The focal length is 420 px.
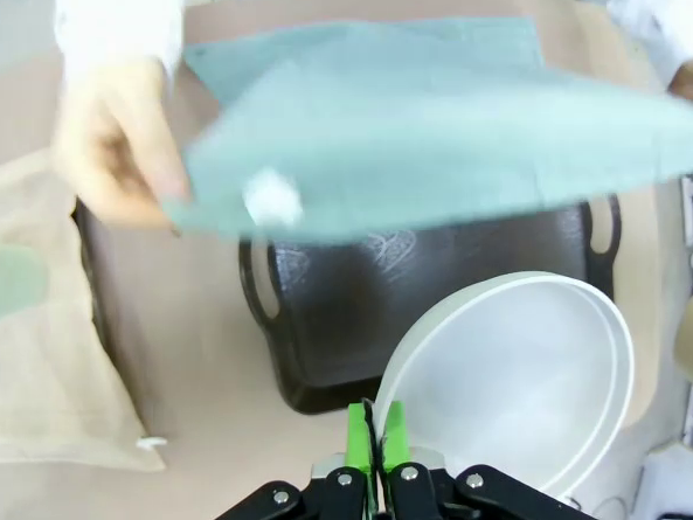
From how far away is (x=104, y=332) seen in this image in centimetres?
37.3

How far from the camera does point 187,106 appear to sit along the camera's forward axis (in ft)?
1.254

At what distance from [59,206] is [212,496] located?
35.2 cm

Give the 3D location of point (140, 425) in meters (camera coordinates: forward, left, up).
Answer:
(0.385, 0.216, -0.172)

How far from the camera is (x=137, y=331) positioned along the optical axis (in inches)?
15.08

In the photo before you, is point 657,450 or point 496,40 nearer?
point 496,40

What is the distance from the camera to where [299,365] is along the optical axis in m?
0.424

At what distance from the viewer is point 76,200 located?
359 millimetres

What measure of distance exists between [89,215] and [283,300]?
0.215m

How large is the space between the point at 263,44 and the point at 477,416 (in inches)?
15.53

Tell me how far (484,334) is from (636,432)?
79.56 inches

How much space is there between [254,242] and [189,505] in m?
0.309

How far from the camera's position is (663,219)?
151.4 cm

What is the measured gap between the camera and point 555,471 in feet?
0.540

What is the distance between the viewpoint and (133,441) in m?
0.385

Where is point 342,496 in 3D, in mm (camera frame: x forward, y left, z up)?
(92, 1, -57)

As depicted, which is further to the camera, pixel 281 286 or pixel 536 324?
pixel 281 286

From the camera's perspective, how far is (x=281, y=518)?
0.280ft

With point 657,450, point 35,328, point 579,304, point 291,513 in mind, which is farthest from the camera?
point 657,450

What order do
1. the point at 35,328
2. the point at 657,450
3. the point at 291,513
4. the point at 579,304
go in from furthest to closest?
the point at 657,450 → the point at 35,328 → the point at 579,304 → the point at 291,513

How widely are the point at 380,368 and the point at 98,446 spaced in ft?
1.056

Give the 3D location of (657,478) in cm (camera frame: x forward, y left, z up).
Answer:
(144.8, -150.8, -103.3)
